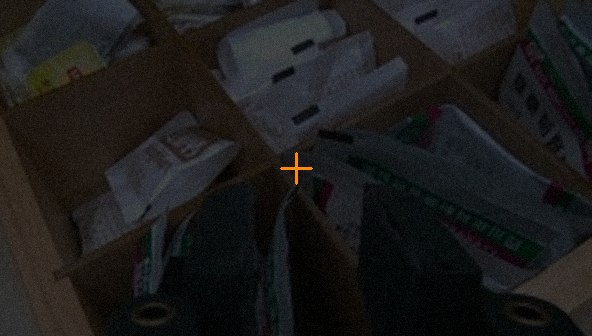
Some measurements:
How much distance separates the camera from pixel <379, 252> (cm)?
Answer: 8.9 cm
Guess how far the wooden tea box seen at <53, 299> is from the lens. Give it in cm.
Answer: 13.8 cm
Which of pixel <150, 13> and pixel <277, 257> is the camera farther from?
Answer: Pixel <150, 13>
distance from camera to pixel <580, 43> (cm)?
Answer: 18.8 cm
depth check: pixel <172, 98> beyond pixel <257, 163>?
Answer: Yes
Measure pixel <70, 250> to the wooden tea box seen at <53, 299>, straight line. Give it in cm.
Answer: 4.0 cm
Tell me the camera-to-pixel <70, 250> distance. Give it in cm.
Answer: 17.6 cm
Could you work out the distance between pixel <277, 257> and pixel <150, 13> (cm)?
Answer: 12.7 cm
